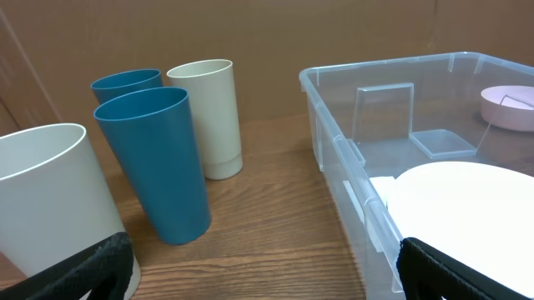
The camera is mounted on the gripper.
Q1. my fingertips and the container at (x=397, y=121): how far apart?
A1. about 439 millimetres

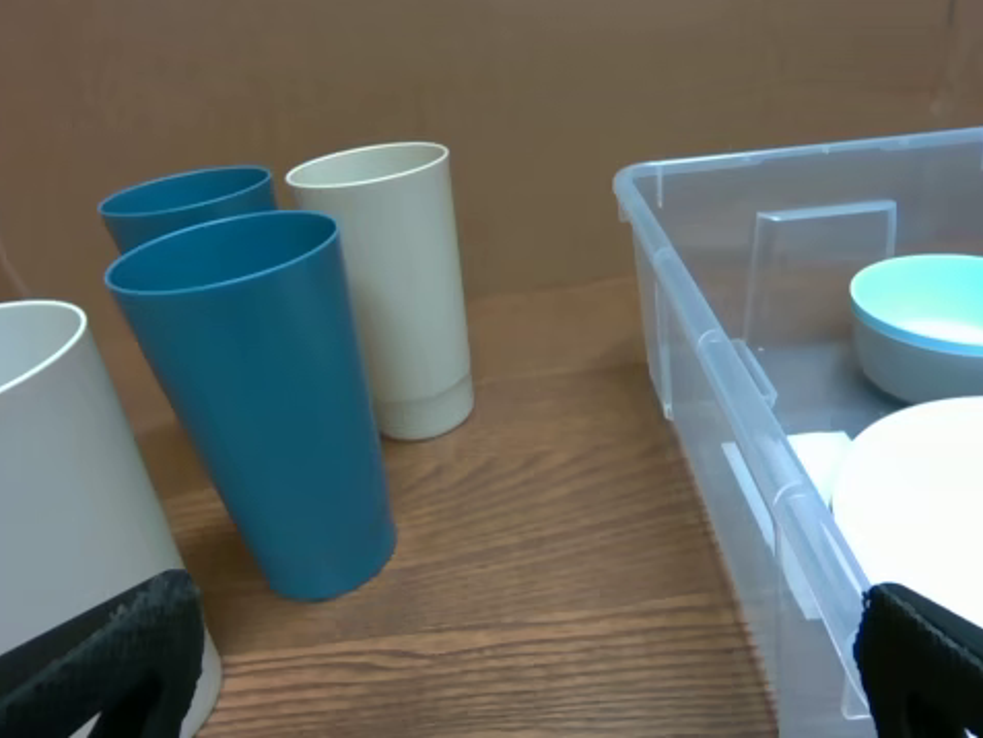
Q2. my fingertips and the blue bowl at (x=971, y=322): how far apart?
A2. about 427 millimetres

